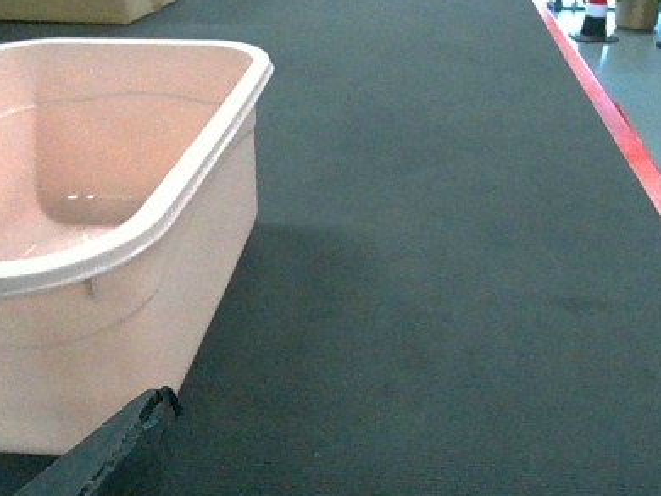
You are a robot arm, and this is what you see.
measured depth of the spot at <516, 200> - 63.2 cm
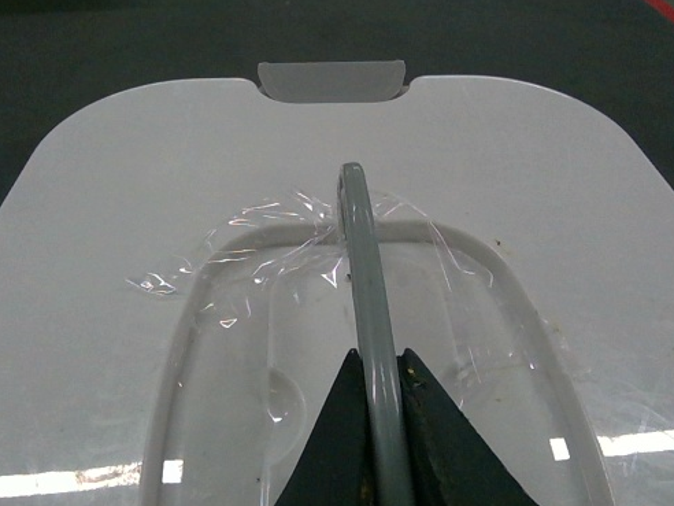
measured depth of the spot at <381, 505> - 7.5 cm
